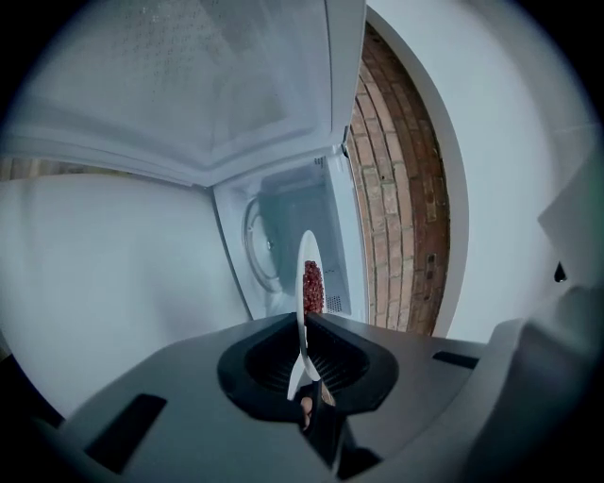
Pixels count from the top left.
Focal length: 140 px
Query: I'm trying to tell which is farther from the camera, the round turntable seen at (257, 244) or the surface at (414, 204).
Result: the surface at (414, 204)
